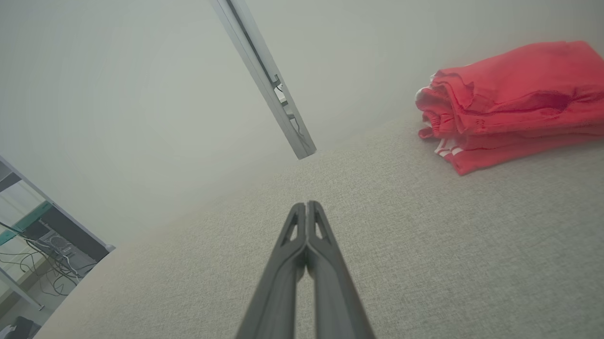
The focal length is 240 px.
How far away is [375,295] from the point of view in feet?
0.58

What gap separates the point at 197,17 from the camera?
507mm

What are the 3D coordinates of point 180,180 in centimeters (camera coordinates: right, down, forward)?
(-38.1, 3.5, 73.7)

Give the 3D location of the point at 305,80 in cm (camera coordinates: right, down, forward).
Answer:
(0.8, -20.9, 55.5)

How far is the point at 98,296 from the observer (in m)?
0.40

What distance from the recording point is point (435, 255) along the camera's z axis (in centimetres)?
18.0

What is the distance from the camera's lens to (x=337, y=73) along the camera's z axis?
54.3 centimetres

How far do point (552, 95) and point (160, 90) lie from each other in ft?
2.34

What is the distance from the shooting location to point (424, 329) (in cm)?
14.8

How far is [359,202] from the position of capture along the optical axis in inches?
10.53

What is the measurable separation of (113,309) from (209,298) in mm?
198

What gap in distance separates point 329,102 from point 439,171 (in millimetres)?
379

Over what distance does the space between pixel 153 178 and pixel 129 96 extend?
0.26 metres

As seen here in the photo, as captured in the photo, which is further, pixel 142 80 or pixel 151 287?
pixel 142 80

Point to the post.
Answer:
[266, 78]

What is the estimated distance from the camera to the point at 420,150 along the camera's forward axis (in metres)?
0.29

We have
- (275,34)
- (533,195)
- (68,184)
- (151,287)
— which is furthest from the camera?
(68,184)

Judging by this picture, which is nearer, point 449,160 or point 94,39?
point 449,160
